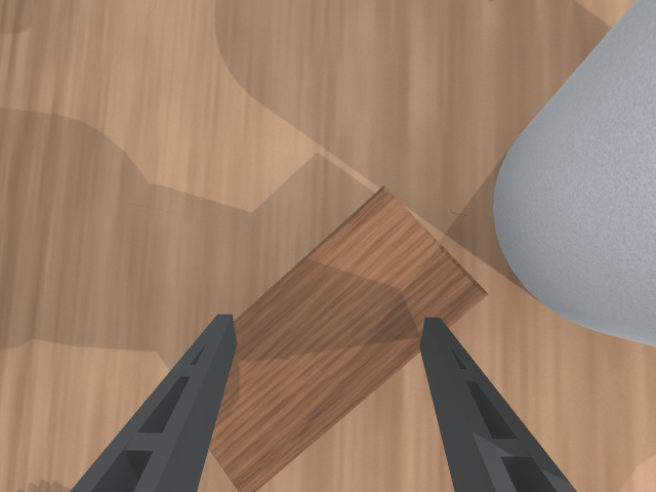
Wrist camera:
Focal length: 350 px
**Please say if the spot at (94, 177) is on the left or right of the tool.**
Relative to my fingers, the spot at (94, 177) is on my left.

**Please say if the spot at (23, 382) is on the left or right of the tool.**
Relative to my fingers, the spot at (23, 382) is on my left.

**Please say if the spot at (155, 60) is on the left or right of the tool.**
Relative to my fingers, the spot at (155, 60) is on my left.

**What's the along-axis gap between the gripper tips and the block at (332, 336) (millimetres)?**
The approach depth from the fingertips to the block at (332, 336) is about 7 millimetres.

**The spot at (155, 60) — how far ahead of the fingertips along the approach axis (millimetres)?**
Depth-wise, along the approach, the spot at (155, 60) lies in front of the fingers by 96 millimetres.

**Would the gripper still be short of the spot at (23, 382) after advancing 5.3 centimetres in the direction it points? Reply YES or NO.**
NO

